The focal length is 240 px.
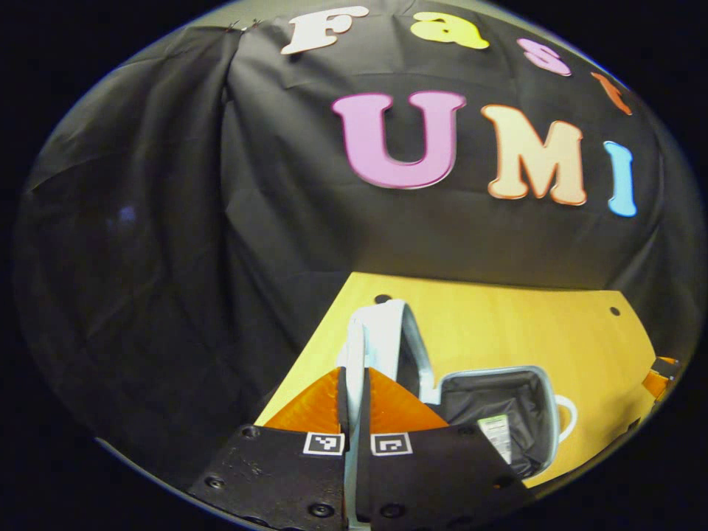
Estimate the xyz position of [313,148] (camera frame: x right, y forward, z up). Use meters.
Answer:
(-0.113, 0.568, 0.364)

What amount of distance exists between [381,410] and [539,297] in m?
0.77

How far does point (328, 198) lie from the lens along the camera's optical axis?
2.131 feet

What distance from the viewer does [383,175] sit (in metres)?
0.57

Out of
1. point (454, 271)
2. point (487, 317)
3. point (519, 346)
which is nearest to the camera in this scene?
point (519, 346)

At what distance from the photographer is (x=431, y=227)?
2.032 feet

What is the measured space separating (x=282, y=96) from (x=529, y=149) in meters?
0.69

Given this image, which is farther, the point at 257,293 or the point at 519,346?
the point at 257,293

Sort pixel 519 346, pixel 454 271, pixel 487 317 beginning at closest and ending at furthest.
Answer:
pixel 519 346
pixel 487 317
pixel 454 271

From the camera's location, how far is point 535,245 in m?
0.55

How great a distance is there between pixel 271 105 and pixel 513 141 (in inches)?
26.37

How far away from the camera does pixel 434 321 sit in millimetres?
569

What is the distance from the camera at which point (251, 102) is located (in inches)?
19.85

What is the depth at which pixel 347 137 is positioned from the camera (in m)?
0.53

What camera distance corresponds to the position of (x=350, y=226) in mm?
684

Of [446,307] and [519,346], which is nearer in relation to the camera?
[519,346]

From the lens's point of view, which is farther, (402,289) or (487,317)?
(402,289)

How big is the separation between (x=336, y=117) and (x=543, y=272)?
2.646ft

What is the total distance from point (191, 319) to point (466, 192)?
82.8 cm

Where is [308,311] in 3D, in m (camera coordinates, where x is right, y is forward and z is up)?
(-0.180, 0.907, -0.207)

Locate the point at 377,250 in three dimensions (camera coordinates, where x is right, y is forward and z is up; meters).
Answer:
(0.071, 0.713, 0.052)

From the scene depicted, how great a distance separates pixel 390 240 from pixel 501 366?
0.49 m

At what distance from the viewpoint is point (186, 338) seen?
49.0cm
